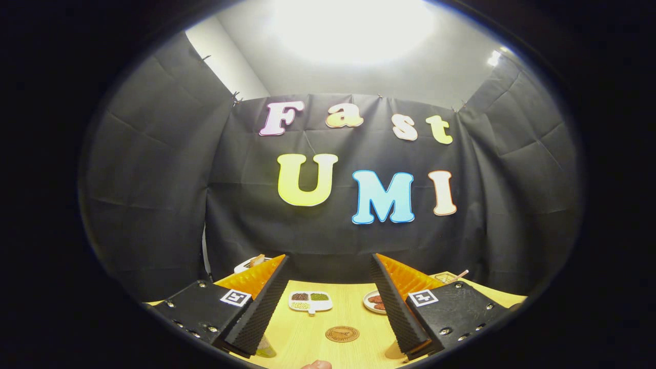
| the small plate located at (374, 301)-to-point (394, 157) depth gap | 14.6 in |
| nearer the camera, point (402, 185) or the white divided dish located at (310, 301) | the white divided dish located at (310, 301) |
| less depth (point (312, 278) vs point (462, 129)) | point (312, 278) |
